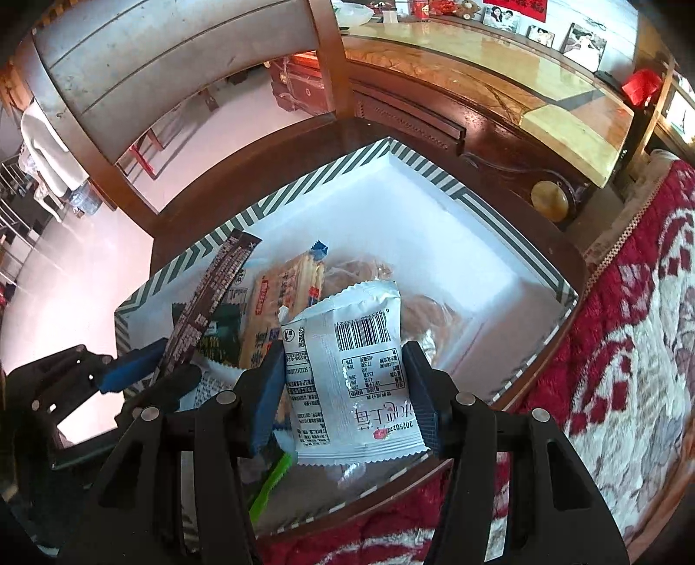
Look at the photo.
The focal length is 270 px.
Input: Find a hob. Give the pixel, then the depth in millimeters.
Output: Not found.
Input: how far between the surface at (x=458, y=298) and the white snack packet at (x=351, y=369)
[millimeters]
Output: 116mm.
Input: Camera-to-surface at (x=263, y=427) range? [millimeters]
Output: 75mm.
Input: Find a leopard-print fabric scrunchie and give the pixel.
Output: No leopard-print fabric scrunchie in view.
